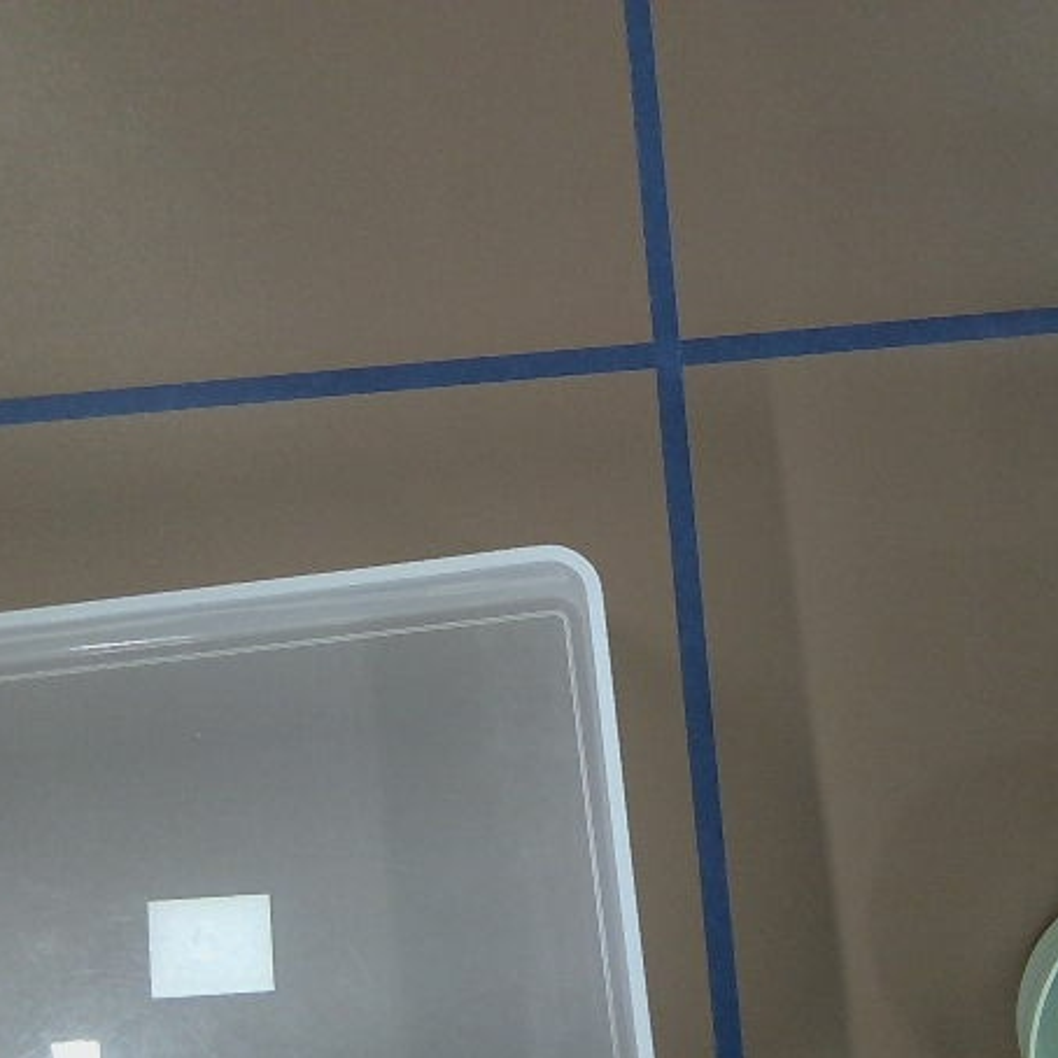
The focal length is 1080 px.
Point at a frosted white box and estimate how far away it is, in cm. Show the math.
Position in the image: (208, 942)
Edge pixels: (150, 950), (271, 943)
Size in pixels = sqrt((271 - 150)^2 + (950 - 943)^2) = 121 px
Physical size ≈ 4.5 cm
Depth = focal length * physical size / size in pixels = 1080 * 4.5 / 121 = 40.2 cm
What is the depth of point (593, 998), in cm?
39.7
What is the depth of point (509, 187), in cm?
41.7
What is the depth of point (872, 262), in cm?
41.2
